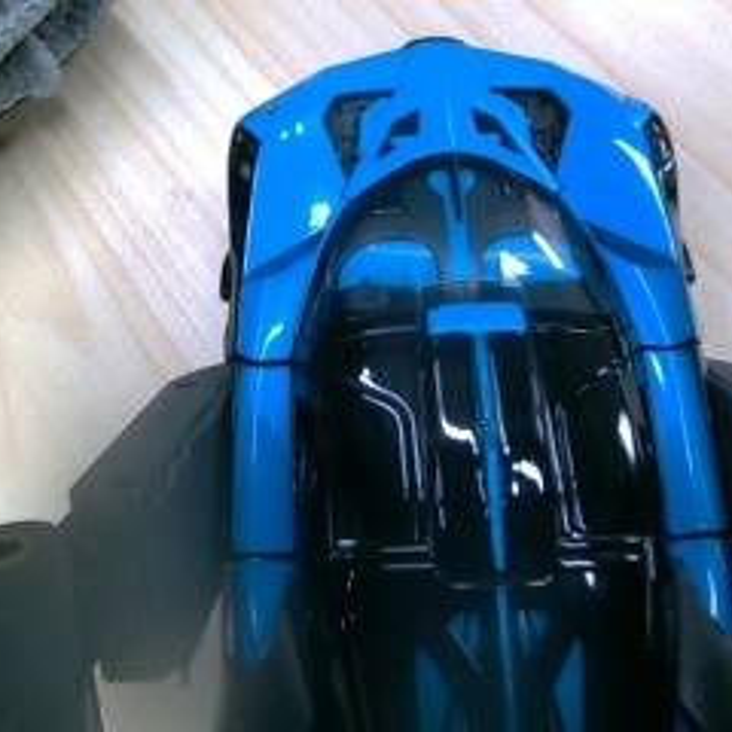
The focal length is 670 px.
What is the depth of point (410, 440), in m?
0.069
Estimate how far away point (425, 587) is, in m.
0.064
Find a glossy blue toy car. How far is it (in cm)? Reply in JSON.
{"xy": [486, 584], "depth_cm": 6.3}
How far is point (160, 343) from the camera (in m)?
0.115
